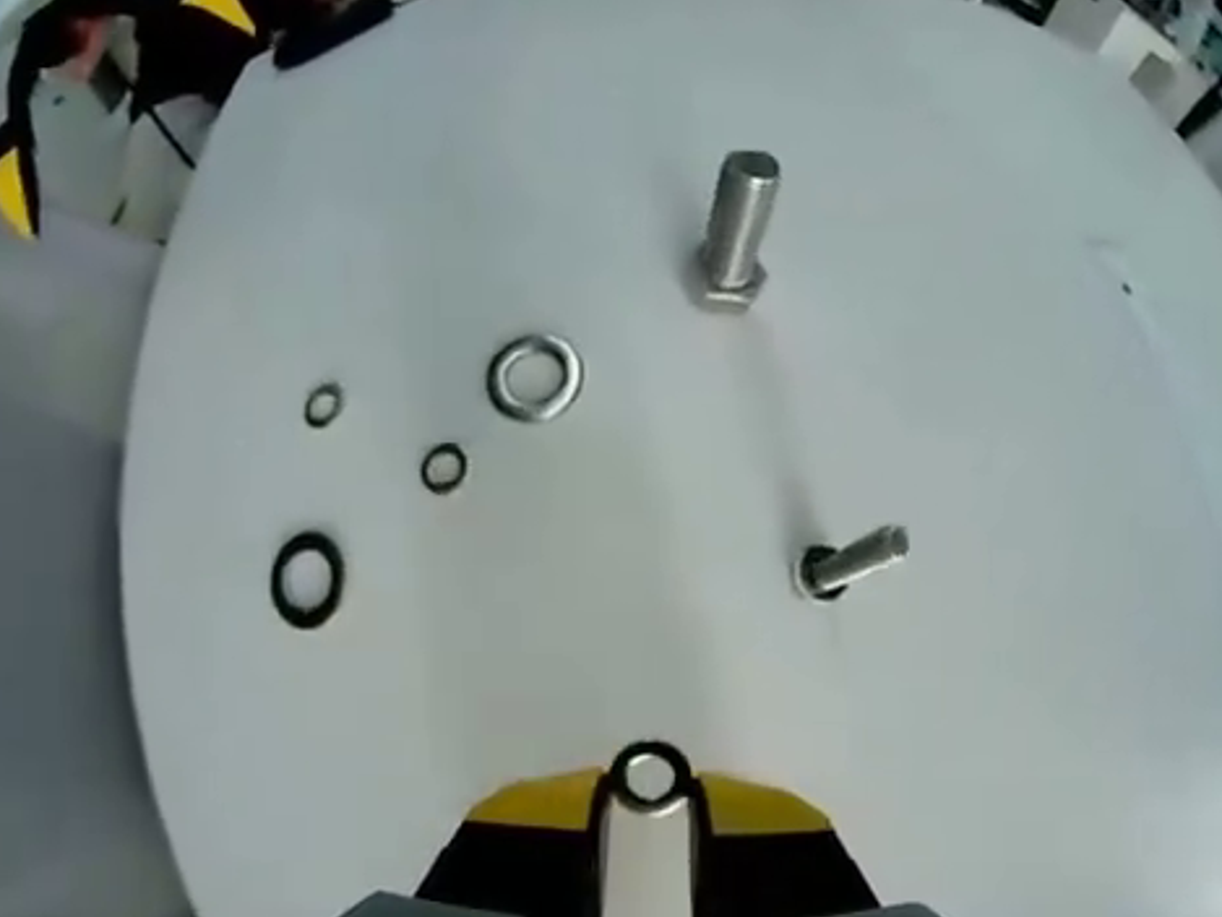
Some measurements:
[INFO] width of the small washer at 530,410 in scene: 3 cm.
